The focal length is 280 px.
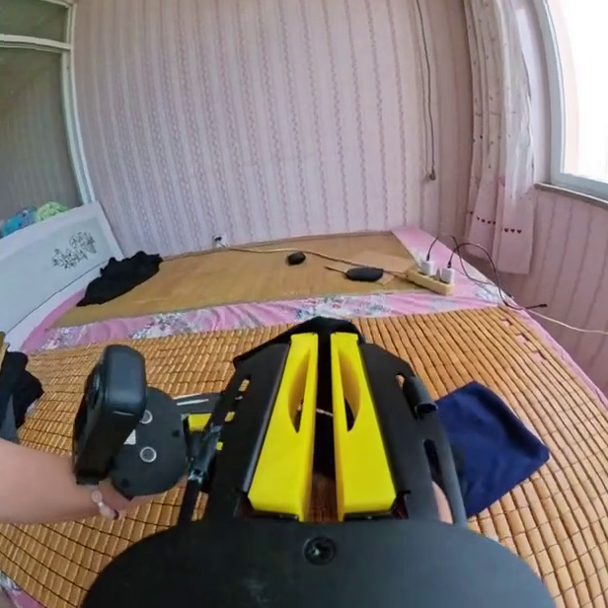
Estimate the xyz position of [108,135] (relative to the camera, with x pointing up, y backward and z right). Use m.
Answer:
(1.288, -1.588, -1.469)

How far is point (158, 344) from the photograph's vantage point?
92.6cm

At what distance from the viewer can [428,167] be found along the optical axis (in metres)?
1.724

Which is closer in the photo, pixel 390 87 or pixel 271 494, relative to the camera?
pixel 271 494

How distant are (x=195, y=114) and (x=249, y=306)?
147.2 centimetres

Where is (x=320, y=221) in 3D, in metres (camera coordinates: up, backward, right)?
(0.588, -1.938, 0.111)

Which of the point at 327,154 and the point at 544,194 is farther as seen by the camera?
the point at 327,154

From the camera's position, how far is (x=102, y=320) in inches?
47.42

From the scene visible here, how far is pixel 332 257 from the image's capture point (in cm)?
146.7

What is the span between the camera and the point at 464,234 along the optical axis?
6.238 feet

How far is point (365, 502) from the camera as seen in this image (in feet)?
0.174

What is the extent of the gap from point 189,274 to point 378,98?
5.389 ft

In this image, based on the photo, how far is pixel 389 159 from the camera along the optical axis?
1.715 metres

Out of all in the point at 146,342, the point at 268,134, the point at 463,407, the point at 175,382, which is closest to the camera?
the point at 463,407

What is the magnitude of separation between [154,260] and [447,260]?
1.861 m

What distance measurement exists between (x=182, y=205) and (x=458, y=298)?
74.33 inches

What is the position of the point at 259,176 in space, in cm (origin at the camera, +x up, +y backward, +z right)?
(87.4, -179.6, -31.2)

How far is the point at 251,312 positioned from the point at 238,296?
0.587 ft

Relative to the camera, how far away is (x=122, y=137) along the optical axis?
5.276ft

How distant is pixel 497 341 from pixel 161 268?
6.323ft

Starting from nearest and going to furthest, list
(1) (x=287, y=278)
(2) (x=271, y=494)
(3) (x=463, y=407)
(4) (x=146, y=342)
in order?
(2) (x=271, y=494)
(3) (x=463, y=407)
(4) (x=146, y=342)
(1) (x=287, y=278)

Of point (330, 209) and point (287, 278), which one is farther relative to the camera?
point (330, 209)

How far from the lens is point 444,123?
5.150 feet
